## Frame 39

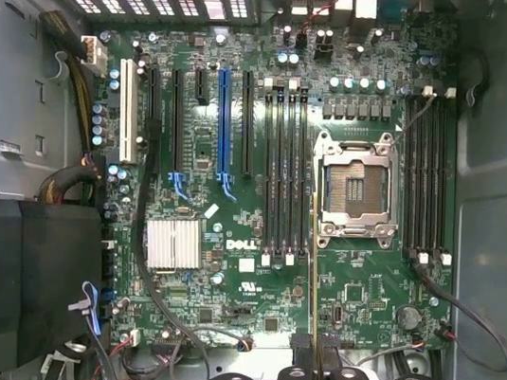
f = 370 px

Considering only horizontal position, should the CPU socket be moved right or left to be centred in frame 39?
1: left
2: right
1
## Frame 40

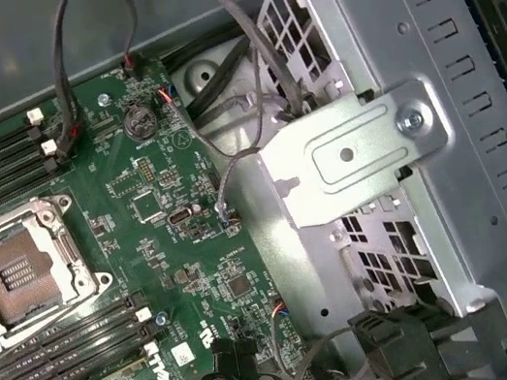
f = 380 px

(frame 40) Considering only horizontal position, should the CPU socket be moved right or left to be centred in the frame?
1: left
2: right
2
